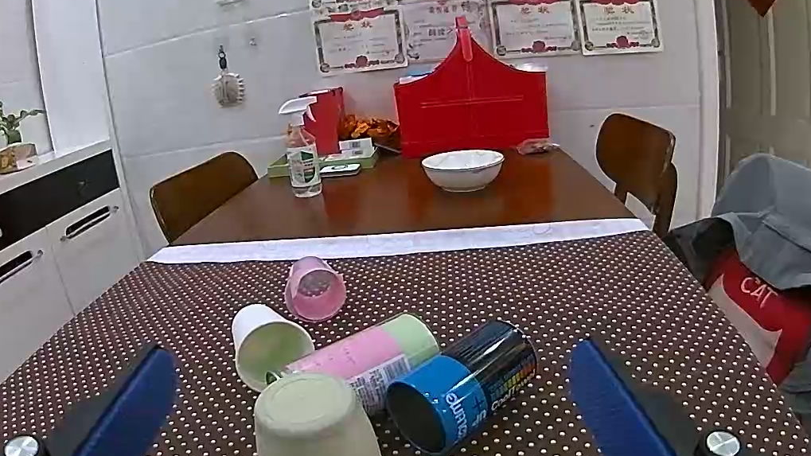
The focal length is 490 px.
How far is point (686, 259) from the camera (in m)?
0.726
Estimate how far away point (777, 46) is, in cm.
161.5
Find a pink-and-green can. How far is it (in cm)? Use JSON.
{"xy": [369, 352], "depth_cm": 37.4}
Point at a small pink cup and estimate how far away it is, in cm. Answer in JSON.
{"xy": [316, 290], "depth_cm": 55.2}
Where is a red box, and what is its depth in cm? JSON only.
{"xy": [471, 107], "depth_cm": 128.3}
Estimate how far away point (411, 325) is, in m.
0.402
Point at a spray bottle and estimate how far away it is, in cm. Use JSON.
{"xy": [302, 161], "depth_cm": 106.5}
